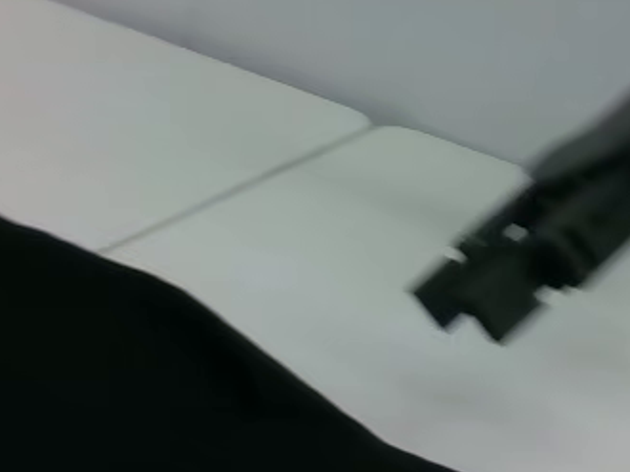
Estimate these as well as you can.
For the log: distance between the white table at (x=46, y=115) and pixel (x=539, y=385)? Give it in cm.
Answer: It's about 35.7 centimeters.
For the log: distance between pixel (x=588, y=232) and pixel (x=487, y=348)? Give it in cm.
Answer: It's about 16.8 centimeters.
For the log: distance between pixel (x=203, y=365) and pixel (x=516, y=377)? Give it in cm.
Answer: It's about 15.0 centimeters.
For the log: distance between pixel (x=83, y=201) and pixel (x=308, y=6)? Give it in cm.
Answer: It's about 33.6 centimeters.
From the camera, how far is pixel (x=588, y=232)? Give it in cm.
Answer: 40.3 centimeters from the camera.
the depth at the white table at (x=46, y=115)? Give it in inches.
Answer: The camera is 28.5 inches from the white table at (x=46, y=115).
